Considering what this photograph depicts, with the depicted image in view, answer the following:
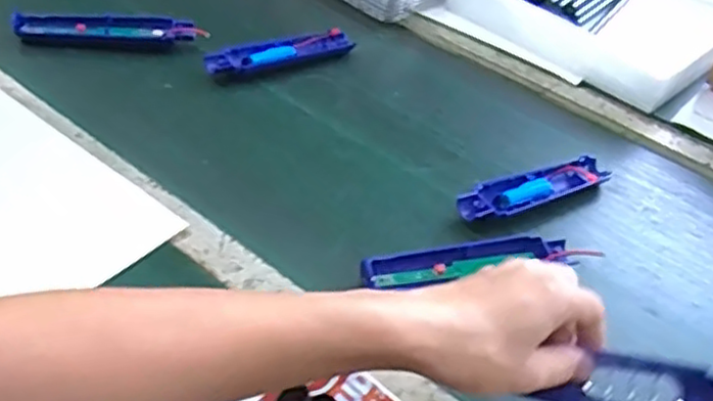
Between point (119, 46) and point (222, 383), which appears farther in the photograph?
point (119, 46)

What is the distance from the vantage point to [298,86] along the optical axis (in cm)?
73.2

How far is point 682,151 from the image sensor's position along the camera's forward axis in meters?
0.734

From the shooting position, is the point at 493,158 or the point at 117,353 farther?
the point at 493,158

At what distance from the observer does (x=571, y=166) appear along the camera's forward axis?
0.670 metres

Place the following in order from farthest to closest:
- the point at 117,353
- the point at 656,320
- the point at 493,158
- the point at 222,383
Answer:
1. the point at 493,158
2. the point at 656,320
3. the point at 222,383
4. the point at 117,353

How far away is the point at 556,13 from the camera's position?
87.6 centimetres

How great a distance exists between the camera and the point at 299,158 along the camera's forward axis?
0.642 meters

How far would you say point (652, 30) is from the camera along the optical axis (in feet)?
2.991

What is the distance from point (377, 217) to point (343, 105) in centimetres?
16.3

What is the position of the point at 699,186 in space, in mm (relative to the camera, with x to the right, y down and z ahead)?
(333, -13, 698)

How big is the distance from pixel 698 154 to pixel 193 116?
0.508m

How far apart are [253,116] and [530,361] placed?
0.400m

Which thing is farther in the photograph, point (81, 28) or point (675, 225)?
point (81, 28)

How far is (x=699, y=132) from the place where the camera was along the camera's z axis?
30.13 inches

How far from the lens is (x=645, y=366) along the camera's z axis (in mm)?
417

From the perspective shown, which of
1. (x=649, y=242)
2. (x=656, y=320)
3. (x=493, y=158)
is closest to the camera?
(x=656, y=320)

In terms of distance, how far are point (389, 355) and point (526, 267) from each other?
10.4 cm

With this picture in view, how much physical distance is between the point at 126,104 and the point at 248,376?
436 millimetres

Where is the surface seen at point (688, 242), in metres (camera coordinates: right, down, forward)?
(0.292, 0.037, 0.630)

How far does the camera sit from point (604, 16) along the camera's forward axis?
2.937 ft

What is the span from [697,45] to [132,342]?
0.863 m

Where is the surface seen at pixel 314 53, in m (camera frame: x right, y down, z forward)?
(-0.046, -0.158, 0.775)
